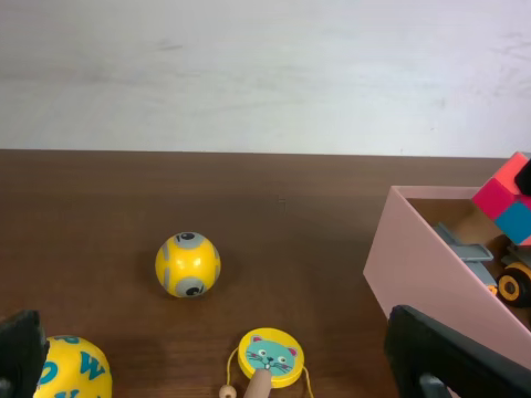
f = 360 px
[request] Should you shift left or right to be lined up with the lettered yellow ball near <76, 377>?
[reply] left
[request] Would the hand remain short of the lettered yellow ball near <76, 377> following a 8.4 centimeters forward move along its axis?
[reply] no
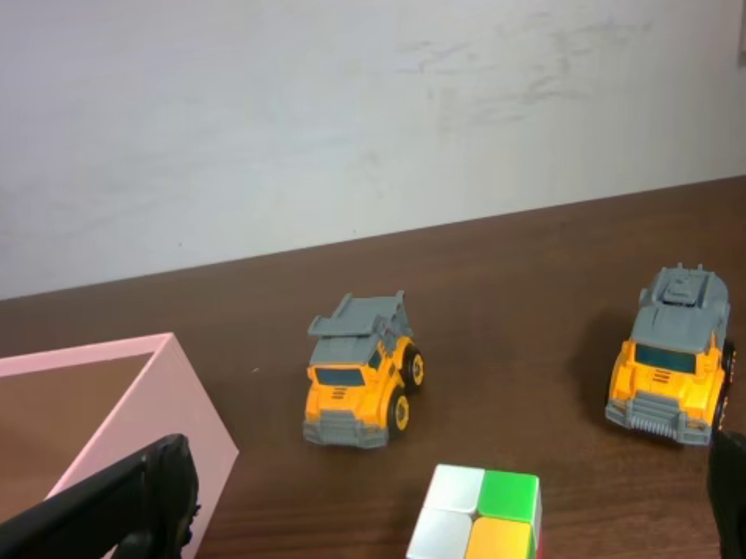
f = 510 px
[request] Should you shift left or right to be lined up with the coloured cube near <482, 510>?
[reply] right
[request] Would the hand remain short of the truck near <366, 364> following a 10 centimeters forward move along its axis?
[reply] yes
